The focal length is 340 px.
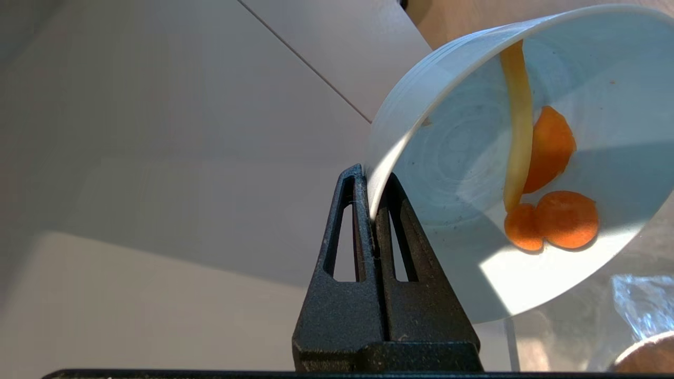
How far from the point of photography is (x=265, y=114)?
0.270 meters

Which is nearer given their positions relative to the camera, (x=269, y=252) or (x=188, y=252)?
(x=188, y=252)

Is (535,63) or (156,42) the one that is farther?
(156,42)

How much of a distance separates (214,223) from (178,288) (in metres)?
0.042

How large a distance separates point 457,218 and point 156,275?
6.41 inches

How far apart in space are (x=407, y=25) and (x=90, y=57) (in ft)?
1.662

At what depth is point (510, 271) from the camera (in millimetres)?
177

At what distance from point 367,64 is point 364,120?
9.2 cm

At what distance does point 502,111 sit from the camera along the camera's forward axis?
160 mm

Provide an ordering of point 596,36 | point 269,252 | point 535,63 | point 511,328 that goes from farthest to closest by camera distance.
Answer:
point 511,328 > point 269,252 > point 535,63 > point 596,36

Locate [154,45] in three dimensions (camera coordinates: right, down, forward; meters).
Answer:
(-0.117, -0.097, 0.221)

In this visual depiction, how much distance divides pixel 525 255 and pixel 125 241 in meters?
0.203

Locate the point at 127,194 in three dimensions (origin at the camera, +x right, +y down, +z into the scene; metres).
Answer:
(-0.107, 0.000, 0.176)

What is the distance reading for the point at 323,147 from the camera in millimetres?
303

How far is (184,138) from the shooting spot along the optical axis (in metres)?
0.210

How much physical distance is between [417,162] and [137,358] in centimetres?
16.3

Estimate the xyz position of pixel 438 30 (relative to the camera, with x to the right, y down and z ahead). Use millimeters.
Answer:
(346, -553, 1145)

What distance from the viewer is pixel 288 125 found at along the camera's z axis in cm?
28.3

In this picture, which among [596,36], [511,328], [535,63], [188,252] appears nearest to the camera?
[596,36]

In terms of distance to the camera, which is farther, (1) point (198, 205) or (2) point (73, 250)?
(1) point (198, 205)

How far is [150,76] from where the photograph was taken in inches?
8.25

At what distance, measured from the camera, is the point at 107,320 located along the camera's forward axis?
0.510 feet

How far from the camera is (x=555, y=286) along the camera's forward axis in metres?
0.163
